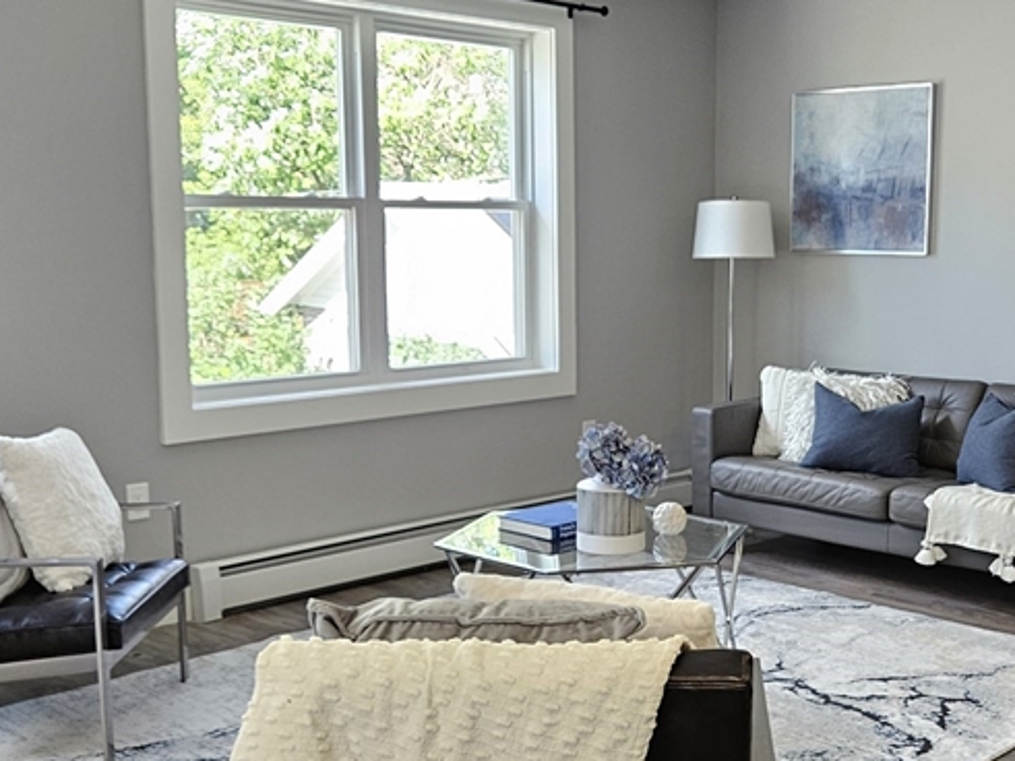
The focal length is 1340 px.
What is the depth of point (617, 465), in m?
3.92
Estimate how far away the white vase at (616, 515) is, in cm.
395.7
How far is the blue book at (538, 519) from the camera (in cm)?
414.1
